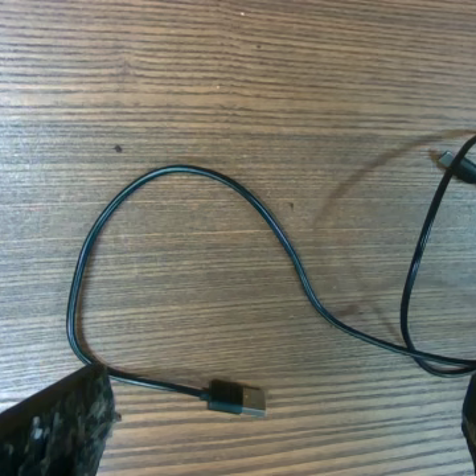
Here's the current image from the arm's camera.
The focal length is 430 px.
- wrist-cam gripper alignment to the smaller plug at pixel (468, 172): right 3.6 inches; up 0.2 inches
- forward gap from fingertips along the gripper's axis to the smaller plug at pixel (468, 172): 5.7 inches
